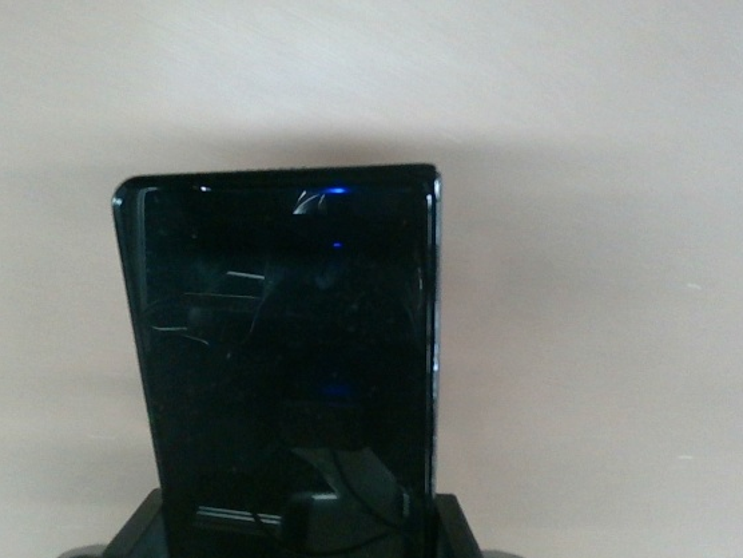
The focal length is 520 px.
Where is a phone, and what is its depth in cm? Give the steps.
Position in the image: (281, 288)
Endpoints: (147, 403), (434, 403)
Span in pixels = 434 - 147 = 287 px
Real span ≈ 6.7 cm
Distance = focal length · real span / span in pixels = 520 · 6.7 / 287 = 12.1 cm
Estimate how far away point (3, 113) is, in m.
0.188
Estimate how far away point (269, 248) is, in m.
0.109
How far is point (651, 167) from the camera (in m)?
0.190
